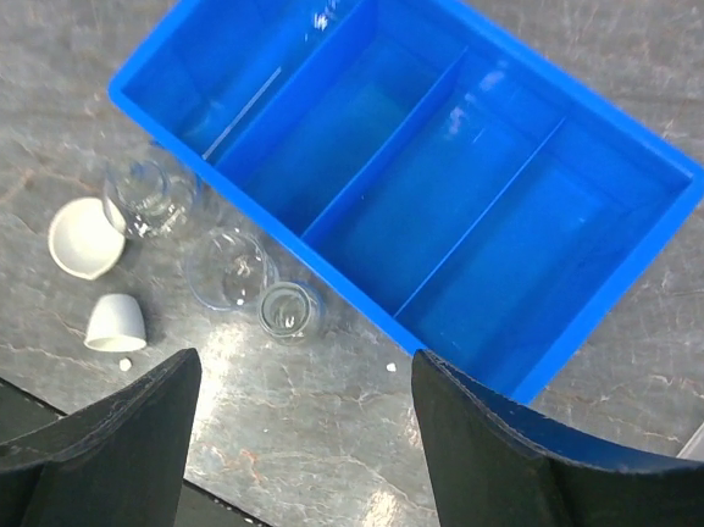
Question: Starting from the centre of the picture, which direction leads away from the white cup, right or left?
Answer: right

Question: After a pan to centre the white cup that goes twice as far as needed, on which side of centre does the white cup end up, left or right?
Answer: right

